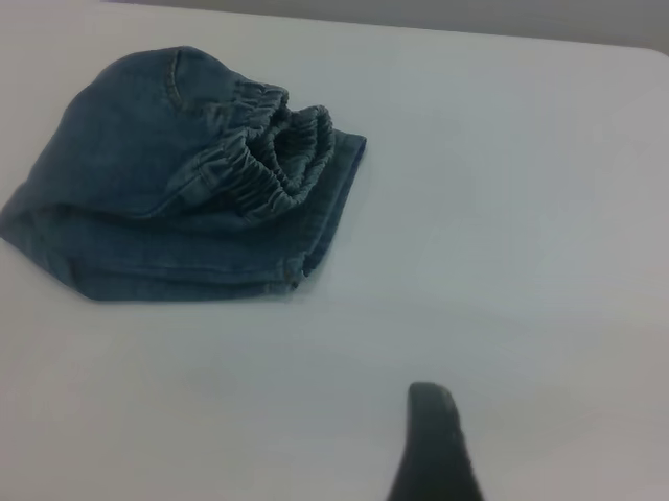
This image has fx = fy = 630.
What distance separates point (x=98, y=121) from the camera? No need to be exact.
56 centimetres.

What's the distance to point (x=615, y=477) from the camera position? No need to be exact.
43 centimetres.

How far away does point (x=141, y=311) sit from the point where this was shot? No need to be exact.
51 centimetres.

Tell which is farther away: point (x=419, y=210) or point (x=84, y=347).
Point (x=419, y=210).

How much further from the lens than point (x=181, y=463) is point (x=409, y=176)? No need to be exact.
15 centimetres.

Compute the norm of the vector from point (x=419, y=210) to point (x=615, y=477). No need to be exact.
26 centimetres.

